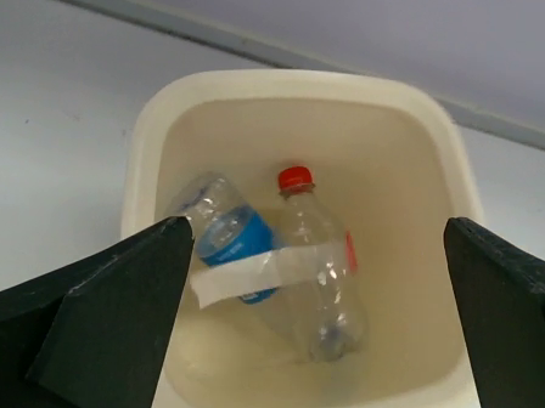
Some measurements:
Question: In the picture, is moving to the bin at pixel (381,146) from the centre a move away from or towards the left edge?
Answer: away from

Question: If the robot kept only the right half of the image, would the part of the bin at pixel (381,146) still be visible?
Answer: yes

